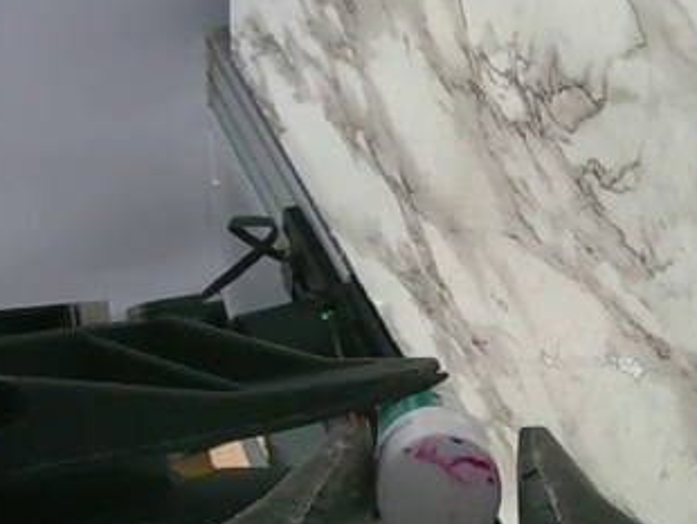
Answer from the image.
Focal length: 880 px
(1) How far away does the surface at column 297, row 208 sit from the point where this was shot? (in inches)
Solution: Around 23.7 inches.
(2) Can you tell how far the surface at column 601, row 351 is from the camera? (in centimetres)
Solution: Around 30.4 centimetres.
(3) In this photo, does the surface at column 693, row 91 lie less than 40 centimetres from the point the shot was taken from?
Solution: Yes.
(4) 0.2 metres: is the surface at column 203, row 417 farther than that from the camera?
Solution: No.
